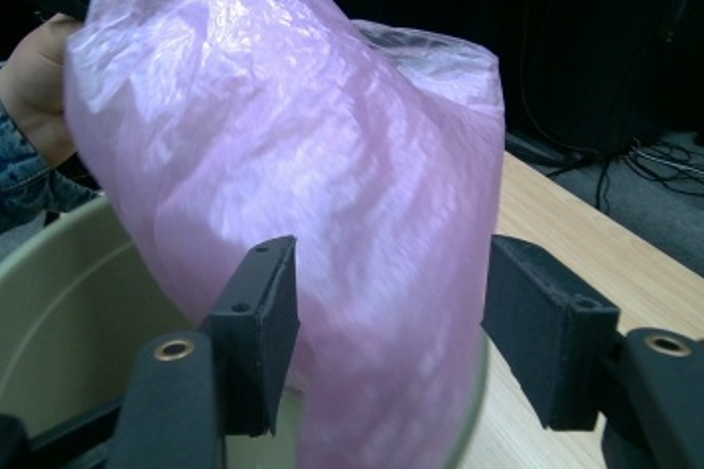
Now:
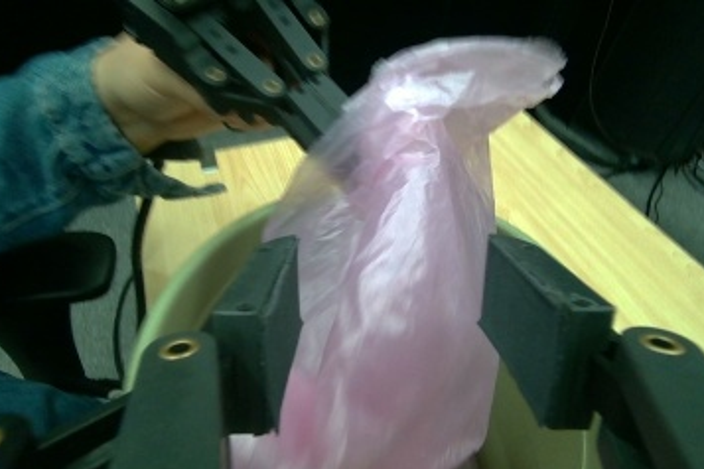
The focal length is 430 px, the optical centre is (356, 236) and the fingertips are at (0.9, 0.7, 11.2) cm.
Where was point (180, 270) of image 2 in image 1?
[1, 265]
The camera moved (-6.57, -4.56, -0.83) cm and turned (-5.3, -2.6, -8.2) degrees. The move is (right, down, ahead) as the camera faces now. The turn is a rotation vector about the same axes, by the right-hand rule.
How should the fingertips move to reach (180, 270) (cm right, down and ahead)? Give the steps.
Match in image 1: (1, 265)
Lens distortion: small
Corrected for the turn = (1, 265) rotated by (5.3, 2.6, 8.2) degrees = (34, 177)
Shift in x = 34 − 180 = -146 px
Pixels from centre = 34 − 356 = -322 px
Depth = (focal length × move right − pixels from centre × move ahead) ÷ shift = (430 × (-6.57) − (-322) × (-0.83)) ÷ (-146) = (-2825.1 − 267.26) ÷ (-146) = -3092.36 ÷ (-146) = 21.2 cm
Right of the camera = (x − centre x) × depth ÷ focal length = (180 − 356) × 21.2 ÷ 430 = -8.7 cm
Down from the camera = (y − centre y) × depth ÷ focal length = (270 − 236) × 21.2 ÷ 430 = 1.7 cm
Offset = (right, down, depth) − fingertips = (-8.7, 1.7, 21.2) − (0.9, 0.7, 11.2) = (-9.6, 1.0, 10.0) cm
Would closing now pinch that exact spot? no
